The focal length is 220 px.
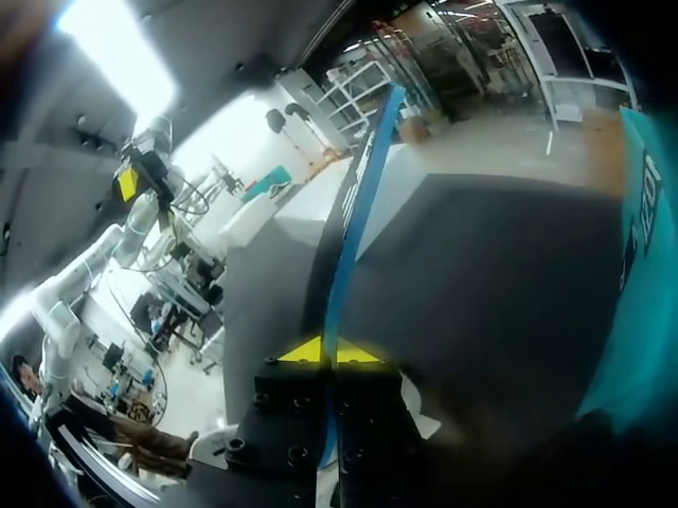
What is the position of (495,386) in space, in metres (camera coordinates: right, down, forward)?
(0.155, 0.124, 0.143)

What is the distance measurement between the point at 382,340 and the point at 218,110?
15.933 feet

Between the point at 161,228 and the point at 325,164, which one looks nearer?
the point at 161,228

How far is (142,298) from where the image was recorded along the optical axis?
3.22 meters

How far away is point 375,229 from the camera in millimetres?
441

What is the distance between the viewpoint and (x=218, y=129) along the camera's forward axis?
3.45 m

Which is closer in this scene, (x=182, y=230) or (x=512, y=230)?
(x=512, y=230)

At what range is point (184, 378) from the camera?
2318mm

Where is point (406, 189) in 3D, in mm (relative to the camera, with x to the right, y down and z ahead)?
(164, -148, 462)

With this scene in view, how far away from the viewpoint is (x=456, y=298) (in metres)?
0.24

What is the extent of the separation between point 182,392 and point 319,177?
320.4 centimetres

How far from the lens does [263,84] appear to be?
3.58 metres

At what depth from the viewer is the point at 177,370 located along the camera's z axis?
105.08 inches

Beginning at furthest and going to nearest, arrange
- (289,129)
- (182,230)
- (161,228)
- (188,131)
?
(289,129) → (188,131) → (182,230) → (161,228)

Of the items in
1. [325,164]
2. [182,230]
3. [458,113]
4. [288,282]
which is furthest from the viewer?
[325,164]

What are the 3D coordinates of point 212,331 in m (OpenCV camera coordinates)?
(-1.093, 0.686, 1.756)

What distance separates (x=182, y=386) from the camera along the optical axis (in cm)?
219.9

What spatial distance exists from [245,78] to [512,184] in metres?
5.20

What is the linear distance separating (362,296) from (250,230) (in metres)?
0.99

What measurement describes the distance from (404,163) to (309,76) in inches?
213.98

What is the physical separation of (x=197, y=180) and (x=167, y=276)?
100.1cm

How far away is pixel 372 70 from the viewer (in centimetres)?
288.1

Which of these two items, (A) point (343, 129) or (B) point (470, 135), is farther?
(A) point (343, 129)
